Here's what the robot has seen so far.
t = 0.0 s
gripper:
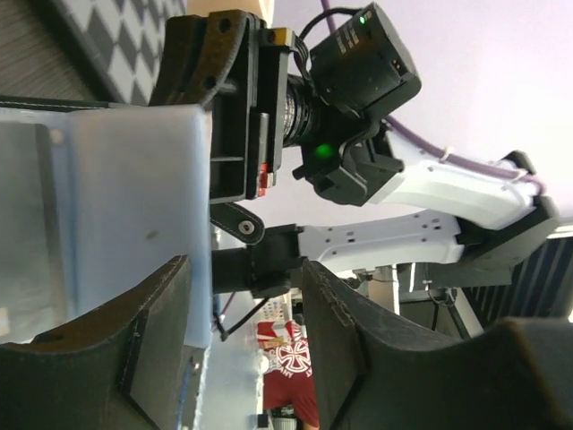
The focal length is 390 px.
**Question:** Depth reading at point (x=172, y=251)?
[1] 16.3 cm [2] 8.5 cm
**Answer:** 1

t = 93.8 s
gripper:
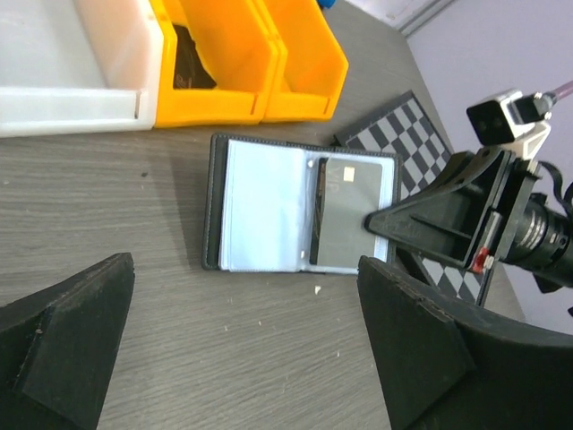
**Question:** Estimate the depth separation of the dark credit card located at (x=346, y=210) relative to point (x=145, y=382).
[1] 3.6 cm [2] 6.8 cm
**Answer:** 2

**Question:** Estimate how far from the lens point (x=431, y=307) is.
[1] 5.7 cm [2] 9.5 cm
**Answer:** 2

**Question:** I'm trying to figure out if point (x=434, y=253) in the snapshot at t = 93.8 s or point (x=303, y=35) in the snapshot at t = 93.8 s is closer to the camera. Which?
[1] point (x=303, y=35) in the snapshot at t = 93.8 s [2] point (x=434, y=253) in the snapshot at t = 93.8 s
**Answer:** 2

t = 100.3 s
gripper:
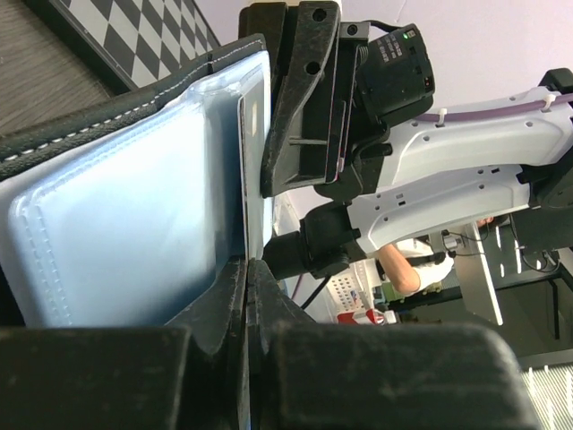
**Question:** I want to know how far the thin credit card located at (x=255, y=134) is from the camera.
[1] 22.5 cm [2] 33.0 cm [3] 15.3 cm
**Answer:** 3

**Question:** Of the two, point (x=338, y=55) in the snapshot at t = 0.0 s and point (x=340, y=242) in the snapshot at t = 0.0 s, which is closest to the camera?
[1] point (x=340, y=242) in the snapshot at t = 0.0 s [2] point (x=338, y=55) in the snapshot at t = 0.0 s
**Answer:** 2

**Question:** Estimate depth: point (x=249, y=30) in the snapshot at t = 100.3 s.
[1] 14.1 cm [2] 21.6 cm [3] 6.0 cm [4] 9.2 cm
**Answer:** 2

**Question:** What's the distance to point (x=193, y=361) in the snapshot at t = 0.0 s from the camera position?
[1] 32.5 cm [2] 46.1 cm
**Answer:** 2

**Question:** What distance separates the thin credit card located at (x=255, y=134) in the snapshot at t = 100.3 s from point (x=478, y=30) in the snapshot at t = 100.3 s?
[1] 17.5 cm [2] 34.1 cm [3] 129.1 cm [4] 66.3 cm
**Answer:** 4

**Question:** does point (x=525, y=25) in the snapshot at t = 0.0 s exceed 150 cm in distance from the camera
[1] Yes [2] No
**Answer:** 2

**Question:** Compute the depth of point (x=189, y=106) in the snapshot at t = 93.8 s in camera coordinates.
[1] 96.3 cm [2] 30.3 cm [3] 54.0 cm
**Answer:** 2

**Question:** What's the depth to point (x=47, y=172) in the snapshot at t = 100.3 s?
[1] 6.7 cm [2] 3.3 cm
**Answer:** 1

